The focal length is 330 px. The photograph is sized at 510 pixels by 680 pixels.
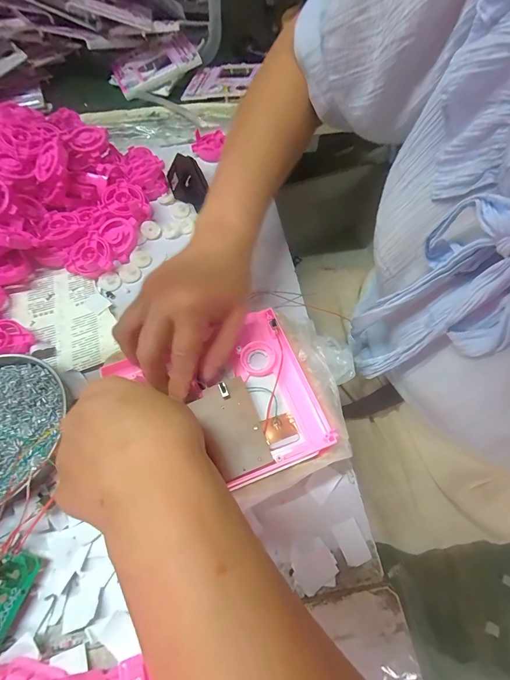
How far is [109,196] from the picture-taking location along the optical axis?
15.62 inches

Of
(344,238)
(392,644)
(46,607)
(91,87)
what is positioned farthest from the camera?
(344,238)

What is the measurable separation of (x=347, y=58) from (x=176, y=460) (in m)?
0.316

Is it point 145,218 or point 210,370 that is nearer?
point 210,370

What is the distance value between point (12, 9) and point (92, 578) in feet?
2.605

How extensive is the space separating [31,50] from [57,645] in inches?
31.52

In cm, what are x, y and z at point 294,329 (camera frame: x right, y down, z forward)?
(3.7, -1.0, 30.4)

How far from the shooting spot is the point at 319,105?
30.3 cm

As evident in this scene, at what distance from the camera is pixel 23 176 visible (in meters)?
0.378

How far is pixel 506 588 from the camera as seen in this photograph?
30.76 inches

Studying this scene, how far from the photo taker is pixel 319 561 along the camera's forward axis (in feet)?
0.810

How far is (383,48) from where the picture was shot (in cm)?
23.5

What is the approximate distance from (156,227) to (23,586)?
14.42 inches

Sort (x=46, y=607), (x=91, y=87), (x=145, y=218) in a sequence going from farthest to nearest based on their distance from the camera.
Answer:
(x=91, y=87), (x=145, y=218), (x=46, y=607)

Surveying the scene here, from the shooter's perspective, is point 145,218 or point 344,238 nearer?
point 145,218

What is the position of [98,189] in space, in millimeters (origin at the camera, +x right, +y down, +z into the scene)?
(-194, -187, 404)

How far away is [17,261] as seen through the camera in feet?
1.213

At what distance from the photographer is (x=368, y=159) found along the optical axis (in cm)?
88.6

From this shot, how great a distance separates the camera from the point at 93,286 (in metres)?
0.373

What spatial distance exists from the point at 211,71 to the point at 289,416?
2.002 ft

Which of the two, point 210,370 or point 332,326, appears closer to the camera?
point 210,370

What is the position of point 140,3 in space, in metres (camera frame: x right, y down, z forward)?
(-0.207, -0.609, 0.590)
